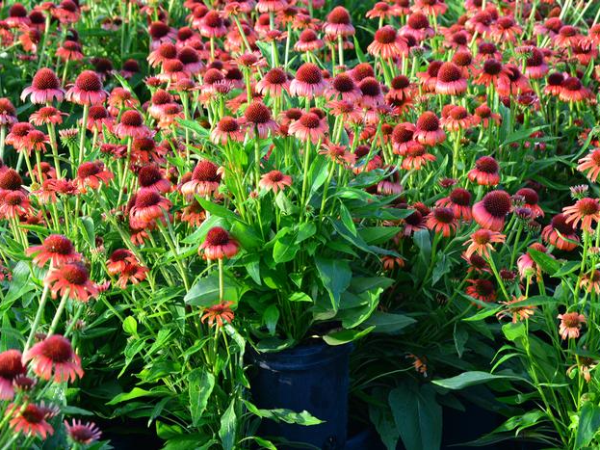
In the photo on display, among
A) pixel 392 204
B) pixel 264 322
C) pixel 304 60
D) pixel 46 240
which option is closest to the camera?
pixel 46 240

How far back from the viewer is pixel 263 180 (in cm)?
263

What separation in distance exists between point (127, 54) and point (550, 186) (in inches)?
92.1

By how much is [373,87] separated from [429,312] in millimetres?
761

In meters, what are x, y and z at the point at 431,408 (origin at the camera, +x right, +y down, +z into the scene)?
(0.43, 0.59, 3.08)

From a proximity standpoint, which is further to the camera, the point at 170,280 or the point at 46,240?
the point at 170,280

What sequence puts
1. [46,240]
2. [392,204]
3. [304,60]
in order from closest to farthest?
[46,240] → [392,204] → [304,60]

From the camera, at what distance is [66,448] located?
2.23 meters

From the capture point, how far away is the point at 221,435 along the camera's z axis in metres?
2.66

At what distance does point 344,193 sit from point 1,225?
1319mm

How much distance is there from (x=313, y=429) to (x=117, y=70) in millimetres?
2825

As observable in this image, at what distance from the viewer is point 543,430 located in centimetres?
297

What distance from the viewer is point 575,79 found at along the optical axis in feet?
13.4

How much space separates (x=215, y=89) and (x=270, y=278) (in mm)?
641

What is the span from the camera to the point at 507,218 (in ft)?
12.5

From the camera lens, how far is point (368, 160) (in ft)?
10.1

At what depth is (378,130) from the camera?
3109mm

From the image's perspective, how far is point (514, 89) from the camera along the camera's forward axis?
3876mm

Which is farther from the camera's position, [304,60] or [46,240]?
[304,60]

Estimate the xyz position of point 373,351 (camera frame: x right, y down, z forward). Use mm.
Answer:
(246, 424, 3196)

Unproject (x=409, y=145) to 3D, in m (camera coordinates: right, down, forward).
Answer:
(0.38, -0.27, 3.26)

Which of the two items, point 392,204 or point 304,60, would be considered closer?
point 392,204

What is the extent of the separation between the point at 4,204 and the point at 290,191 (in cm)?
83
